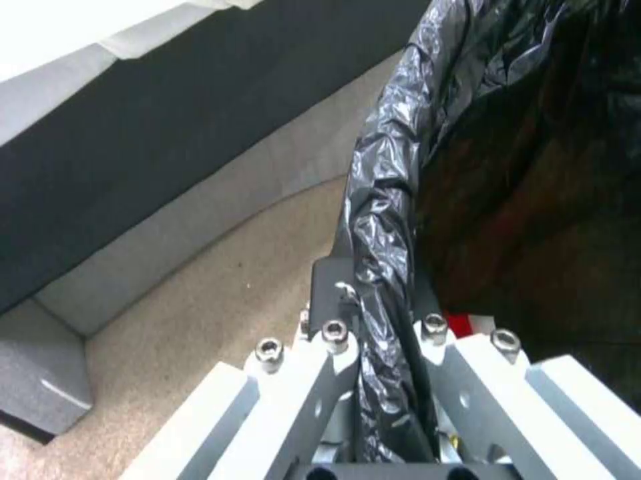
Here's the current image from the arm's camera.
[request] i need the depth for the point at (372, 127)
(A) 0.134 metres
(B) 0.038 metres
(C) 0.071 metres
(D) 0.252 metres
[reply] A
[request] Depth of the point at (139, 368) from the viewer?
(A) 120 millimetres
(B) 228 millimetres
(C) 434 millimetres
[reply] C
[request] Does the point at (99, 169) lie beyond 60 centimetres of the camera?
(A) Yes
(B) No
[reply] B
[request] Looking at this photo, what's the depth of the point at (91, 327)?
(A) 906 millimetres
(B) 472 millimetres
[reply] B
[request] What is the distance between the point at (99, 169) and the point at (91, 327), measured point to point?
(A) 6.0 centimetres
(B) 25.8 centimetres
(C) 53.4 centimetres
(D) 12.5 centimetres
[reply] B
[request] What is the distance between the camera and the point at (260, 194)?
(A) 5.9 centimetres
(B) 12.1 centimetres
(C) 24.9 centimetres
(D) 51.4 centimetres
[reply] D
